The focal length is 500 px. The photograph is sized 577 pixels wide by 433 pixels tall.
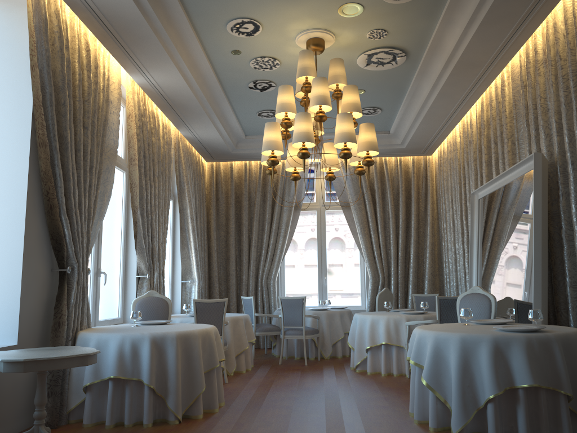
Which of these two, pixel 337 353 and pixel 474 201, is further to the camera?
pixel 337 353

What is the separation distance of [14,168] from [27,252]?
0.79 metres

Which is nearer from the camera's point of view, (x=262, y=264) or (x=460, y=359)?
(x=460, y=359)

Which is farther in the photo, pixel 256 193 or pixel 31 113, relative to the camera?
pixel 256 193

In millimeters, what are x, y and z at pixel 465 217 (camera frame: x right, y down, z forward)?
(3088, 15, 8736)

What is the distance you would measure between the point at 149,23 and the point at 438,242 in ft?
25.1

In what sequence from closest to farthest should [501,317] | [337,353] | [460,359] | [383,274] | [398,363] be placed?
[460,359] < [501,317] < [398,363] < [337,353] < [383,274]

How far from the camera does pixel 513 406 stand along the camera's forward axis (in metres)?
4.02

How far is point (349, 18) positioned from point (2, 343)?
491 centimetres

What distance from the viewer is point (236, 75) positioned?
7.29 metres

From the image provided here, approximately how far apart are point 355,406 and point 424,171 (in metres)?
6.86

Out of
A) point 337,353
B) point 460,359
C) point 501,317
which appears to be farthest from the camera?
point 337,353

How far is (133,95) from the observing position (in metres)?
7.21

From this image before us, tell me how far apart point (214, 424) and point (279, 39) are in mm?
4489

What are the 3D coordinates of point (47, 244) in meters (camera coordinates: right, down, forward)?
(-2.38, 0.28, 4.94)

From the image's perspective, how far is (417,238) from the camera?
10.6m

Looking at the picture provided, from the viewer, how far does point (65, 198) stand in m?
4.99

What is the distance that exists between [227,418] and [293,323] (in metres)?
3.56

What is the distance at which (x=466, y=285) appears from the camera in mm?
8610

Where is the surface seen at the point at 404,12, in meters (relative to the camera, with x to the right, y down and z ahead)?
(1.33, -2.32, 5.70)

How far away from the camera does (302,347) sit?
29.4ft

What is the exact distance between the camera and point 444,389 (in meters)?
4.31

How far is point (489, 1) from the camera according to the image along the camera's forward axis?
511cm
